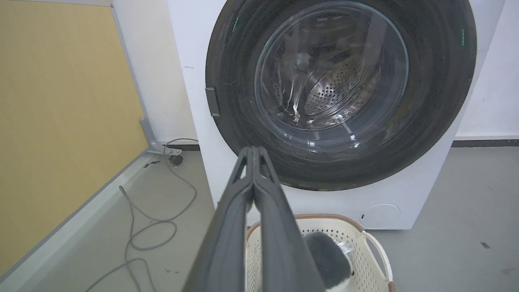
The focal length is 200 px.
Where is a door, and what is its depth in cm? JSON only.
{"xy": [442, 101], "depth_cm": 35.8}
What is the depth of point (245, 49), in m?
0.379
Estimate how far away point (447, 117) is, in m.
0.366
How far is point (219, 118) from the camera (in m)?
0.436
